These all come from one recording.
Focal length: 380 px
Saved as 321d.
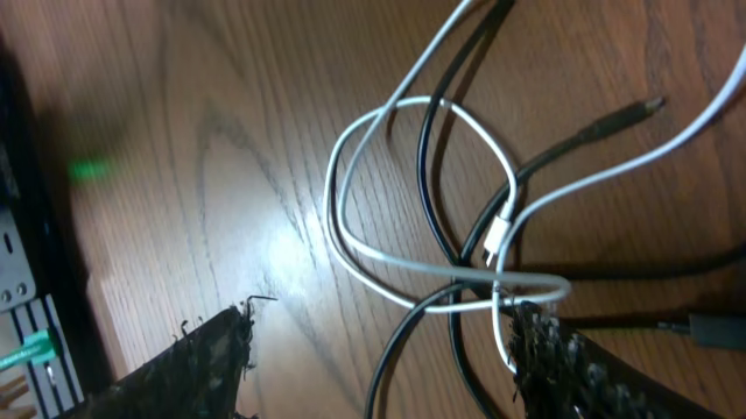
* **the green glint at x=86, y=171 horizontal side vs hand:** left
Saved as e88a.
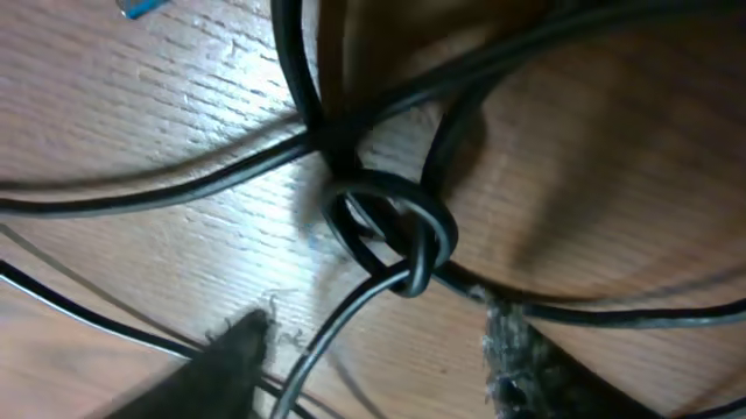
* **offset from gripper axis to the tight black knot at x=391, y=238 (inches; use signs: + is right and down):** [0, -1]
